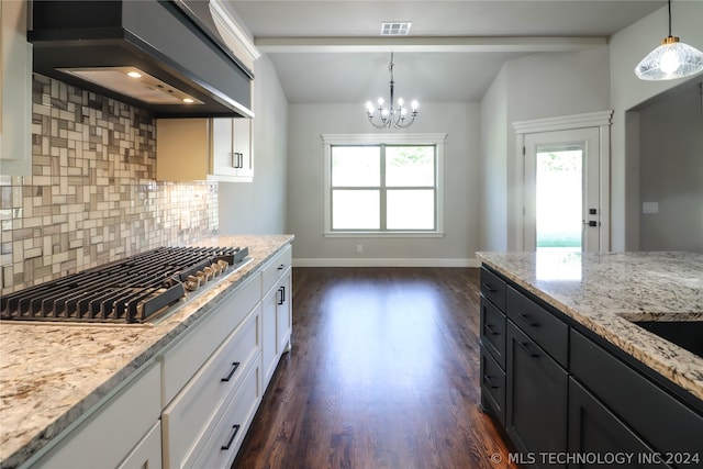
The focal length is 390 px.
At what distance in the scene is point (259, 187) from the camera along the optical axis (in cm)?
477

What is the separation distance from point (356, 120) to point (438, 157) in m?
1.54

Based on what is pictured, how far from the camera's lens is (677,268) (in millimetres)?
1857

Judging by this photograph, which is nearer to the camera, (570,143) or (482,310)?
(482,310)

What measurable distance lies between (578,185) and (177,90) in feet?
15.5

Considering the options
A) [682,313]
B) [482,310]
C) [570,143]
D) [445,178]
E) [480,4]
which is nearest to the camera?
[682,313]

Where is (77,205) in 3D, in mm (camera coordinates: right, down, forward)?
(-1076, -112, 1546)

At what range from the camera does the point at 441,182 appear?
266 inches

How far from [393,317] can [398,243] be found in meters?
3.00

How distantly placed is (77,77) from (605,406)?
1964mm

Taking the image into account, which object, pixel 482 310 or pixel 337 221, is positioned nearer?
pixel 482 310

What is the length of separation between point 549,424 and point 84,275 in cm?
174

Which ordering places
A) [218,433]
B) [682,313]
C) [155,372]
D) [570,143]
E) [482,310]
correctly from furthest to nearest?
[570,143] > [482,310] > [218,433] > [682,313] > [155,372]

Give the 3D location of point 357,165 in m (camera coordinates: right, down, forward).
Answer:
(0.11, -1.21, 6.90)

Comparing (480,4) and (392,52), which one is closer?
(480,4)

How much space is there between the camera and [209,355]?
1338mm

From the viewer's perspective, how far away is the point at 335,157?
22.6ft

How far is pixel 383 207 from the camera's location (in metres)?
6.91

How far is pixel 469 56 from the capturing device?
17.4 feet

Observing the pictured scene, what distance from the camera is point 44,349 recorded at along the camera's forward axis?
0.88 metres

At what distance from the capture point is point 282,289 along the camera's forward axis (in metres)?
2.71

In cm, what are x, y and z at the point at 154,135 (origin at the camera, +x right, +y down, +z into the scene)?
(-109, -55, 217)

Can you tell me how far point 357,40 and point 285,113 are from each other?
2285 mm
